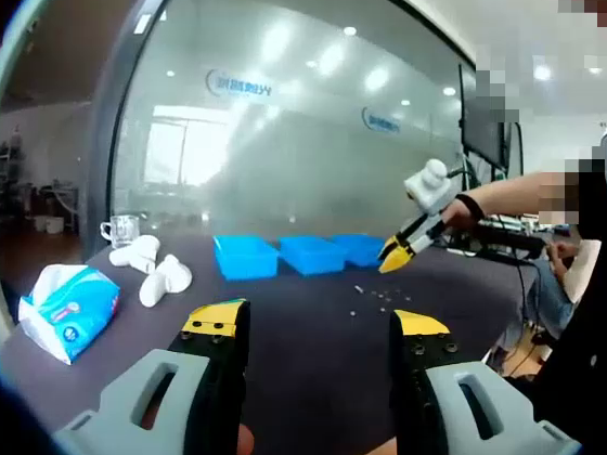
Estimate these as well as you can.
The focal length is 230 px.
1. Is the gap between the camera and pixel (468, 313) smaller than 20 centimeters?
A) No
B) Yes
A
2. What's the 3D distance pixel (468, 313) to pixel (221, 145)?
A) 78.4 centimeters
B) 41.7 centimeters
A
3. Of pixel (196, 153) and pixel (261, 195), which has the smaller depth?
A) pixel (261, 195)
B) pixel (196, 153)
B
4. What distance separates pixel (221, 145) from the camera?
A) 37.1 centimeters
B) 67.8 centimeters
B
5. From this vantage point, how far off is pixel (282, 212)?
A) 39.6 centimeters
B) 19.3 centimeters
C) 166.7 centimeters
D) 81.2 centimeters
D
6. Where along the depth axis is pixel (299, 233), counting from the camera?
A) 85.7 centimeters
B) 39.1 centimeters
A
